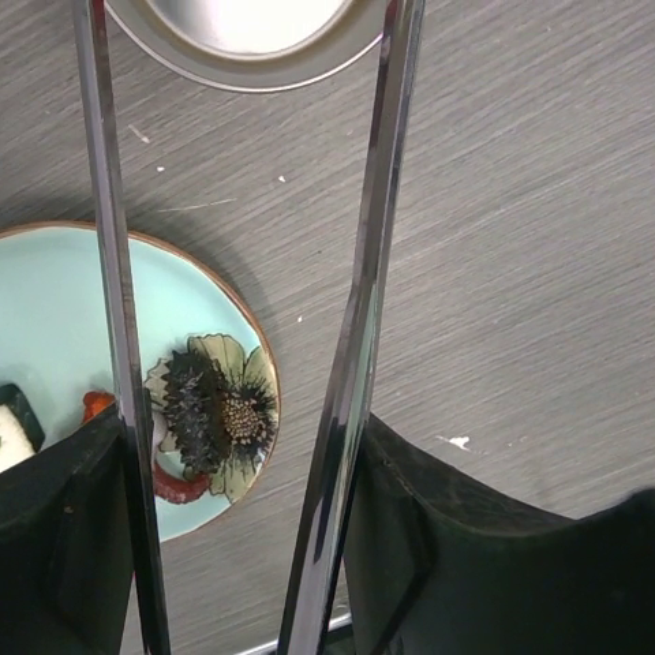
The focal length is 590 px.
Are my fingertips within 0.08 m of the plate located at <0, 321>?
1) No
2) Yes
1
